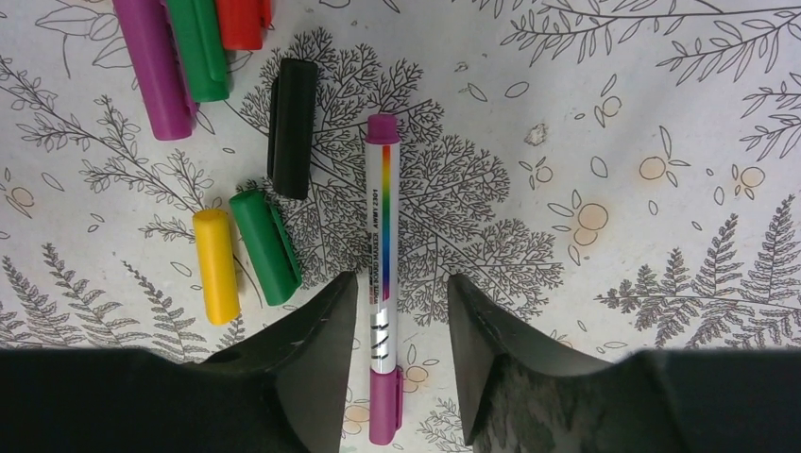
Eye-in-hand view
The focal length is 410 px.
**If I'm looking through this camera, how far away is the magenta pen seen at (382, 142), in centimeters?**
about 12.3cm

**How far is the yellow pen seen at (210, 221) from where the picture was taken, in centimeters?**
about 13.5cm

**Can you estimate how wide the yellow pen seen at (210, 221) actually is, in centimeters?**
about 1.1cm

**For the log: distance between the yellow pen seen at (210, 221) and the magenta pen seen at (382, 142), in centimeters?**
about 6.3cm

